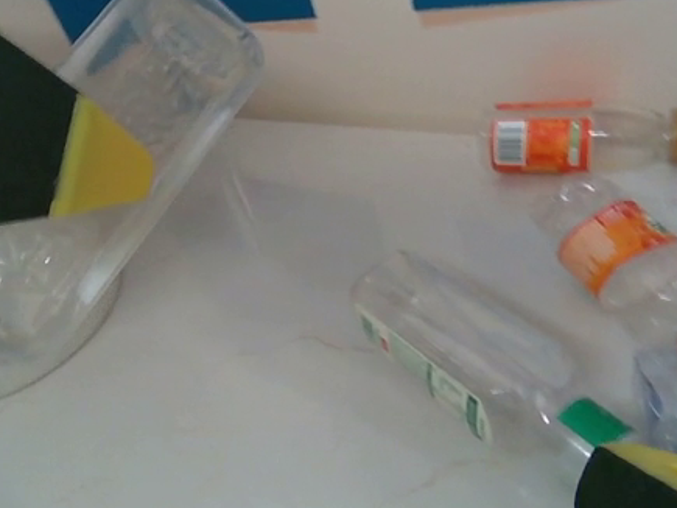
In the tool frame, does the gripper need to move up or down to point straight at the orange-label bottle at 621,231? Down.
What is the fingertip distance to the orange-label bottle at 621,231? About 0.355 m.
